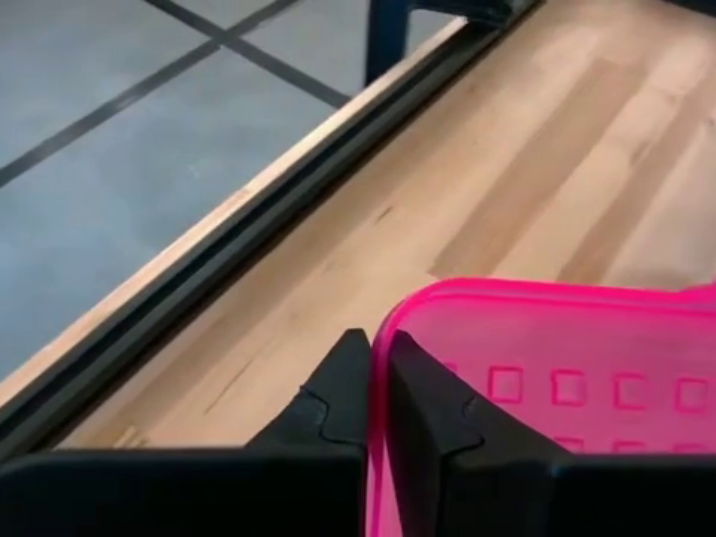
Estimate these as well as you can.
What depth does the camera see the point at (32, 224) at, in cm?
137.0 centimetres
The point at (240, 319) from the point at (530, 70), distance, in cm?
25.9 centimetres
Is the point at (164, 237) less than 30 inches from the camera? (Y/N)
N
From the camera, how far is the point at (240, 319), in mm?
230 millimetres
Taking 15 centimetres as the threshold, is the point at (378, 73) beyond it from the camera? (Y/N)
Y
